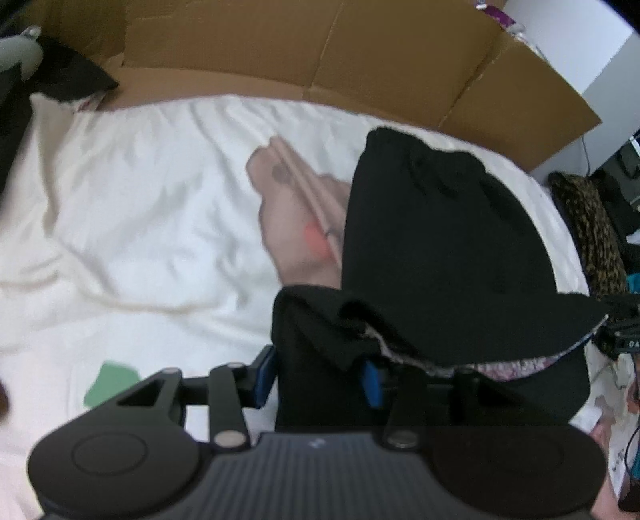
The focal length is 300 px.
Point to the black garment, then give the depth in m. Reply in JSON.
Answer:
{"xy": [440, 248], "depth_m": 0.216}

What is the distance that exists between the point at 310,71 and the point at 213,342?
1.196 feet

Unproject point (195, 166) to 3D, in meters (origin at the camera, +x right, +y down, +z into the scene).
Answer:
(-0.101, -0.086, 0.210)

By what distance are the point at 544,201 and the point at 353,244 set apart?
430mm

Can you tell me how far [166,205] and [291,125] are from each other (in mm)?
158

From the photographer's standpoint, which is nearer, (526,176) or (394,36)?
(394,36)

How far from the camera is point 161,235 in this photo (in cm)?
17.4

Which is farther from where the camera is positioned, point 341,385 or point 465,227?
point 465,227

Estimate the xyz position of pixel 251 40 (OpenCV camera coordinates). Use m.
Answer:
(-0.092, -0.307, 0.285)

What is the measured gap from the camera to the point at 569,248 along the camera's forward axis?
0.363 metres

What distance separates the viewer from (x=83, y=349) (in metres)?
0.127

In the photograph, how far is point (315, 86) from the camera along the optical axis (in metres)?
0.352

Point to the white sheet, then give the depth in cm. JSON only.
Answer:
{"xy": [152, 224], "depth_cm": 17.5}

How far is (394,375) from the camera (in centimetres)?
9.5

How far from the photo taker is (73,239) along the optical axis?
0.146m

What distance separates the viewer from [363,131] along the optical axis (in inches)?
12.18

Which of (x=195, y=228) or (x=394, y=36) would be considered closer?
(x=195, y=228)

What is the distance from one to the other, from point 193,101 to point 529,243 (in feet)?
1.252

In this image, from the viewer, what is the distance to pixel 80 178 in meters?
0.164
